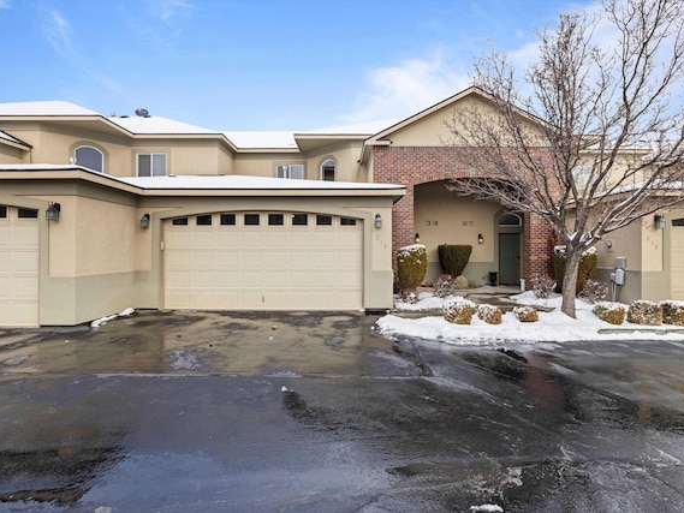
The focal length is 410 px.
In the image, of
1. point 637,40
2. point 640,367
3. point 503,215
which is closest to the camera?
point 640,367

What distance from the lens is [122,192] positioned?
10828 millimetres

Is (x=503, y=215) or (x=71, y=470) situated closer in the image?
(x=71, y=470)

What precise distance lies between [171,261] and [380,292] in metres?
5.95

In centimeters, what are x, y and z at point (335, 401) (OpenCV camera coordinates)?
(-7, 177, 505)

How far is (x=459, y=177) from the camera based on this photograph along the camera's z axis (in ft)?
47.4

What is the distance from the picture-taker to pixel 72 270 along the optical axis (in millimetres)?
9258

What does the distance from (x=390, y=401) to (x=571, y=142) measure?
7.24m

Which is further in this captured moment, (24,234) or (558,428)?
(24,234)

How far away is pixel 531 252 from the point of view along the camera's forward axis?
1472cm

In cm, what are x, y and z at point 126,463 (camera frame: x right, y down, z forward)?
(-188, 180, 362)

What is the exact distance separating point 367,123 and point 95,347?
14526mm

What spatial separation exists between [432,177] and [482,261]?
5.08m

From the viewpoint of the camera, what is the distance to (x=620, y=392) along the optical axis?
5.39 metres

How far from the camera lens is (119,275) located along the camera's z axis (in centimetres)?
1078

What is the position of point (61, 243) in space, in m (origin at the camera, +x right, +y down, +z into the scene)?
(-6.24, -0.29, 9.24)

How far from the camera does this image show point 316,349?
7.58 meters

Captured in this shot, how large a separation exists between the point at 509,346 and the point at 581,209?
151 inches

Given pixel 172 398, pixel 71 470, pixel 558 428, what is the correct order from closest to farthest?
pixel 71 470, pixel 558 428, pixel 172 398

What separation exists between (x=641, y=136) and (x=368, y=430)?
354 inches

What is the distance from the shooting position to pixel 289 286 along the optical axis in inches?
461

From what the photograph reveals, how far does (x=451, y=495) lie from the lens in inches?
124

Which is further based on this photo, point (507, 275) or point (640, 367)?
point (507, 275)
